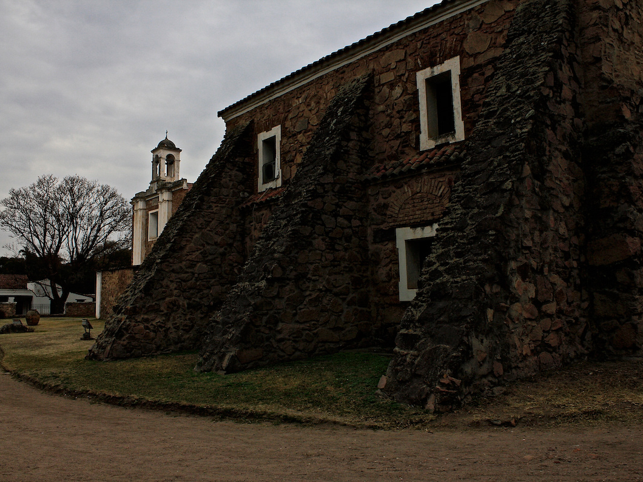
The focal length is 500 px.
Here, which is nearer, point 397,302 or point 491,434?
point 491,434

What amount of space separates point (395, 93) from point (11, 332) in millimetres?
14969

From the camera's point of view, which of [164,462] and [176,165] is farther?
[176,165]

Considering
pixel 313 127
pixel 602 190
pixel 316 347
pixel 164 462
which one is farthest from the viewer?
pixel 313 127

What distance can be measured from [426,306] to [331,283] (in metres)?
3.07

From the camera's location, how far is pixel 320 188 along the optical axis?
7.98 metres

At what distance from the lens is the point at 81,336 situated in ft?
45.2

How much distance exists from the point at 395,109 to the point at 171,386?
5665 mm

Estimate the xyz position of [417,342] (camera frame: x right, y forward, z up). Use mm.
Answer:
(931, 4790, -979)

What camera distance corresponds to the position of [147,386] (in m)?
6.49

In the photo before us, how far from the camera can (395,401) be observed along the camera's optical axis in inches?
184

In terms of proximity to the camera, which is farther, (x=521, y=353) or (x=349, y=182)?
(x=349, y=182)

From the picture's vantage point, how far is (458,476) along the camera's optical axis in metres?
3.05

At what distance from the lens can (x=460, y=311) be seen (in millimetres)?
4665

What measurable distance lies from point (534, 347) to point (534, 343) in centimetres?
4

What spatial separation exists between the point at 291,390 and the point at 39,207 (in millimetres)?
33043

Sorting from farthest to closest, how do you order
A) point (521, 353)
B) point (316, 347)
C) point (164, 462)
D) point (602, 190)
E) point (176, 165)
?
point (176, 165)
point (316, 347)
point (602, 190)
point (521, 353)
point (164, 462)

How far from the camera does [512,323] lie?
16.1 feet

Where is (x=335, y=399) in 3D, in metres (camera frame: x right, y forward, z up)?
(0.14, 5.05, -1.61)

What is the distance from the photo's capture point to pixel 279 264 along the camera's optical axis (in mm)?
7339

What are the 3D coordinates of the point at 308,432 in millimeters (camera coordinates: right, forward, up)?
(-111, 4314, -1658)

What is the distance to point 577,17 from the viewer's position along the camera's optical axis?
21.5 ft

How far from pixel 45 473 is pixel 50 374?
4826 millimetres
